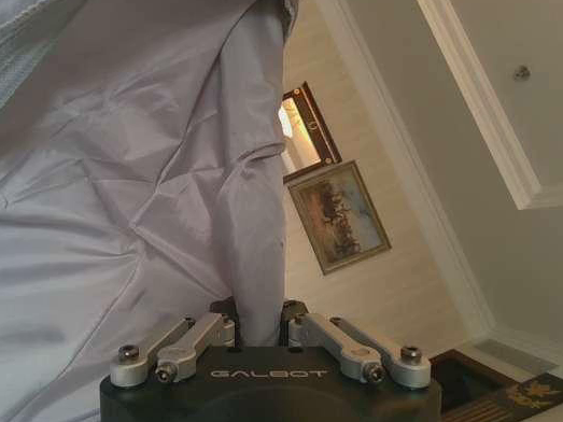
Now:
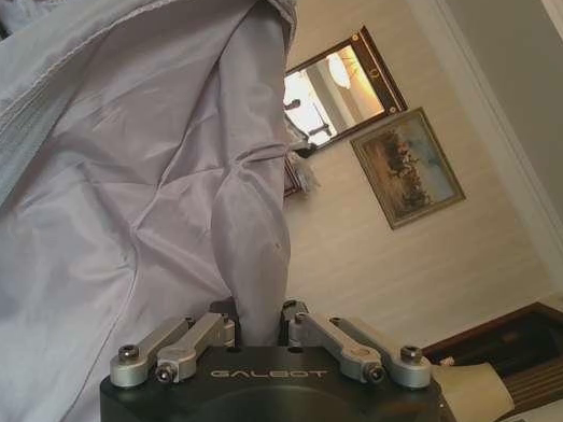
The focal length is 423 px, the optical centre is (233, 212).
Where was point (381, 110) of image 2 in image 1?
[318, 160]
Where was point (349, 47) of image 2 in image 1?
[291, 100]
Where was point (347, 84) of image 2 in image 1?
[289, 133]
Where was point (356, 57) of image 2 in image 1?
[298, 109]
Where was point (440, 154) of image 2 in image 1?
[370, 205]
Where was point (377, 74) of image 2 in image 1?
[315, 127]
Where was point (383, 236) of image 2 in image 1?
[316, 280]
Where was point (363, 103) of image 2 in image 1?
[303, 152]
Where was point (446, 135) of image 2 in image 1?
[375, 188]
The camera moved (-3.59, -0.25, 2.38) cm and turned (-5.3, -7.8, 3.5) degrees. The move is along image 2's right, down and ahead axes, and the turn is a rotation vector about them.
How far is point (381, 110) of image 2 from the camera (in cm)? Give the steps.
In image 1: (318, 160)
Lens distortion: small
Corrected for the turn = (318, 160) rotated by (5.3, 7.8, -3.5) degrees = (377, 110)
Shift in x = 377 − 381 = -4 px, too small to triangulate
Depth by eye ≈ 341.8 cm
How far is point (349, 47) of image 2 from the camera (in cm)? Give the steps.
In image 1: (291, 100)
Lens distortion: small
Corrected for the turn = (291, 100) rotated by (5.3, 7.8, -3.5) degrees = (345, 48)
Shift in x = 345 − 349 = -4 px, too small to triangulate
Depth by eye ≈ 344.4 cm
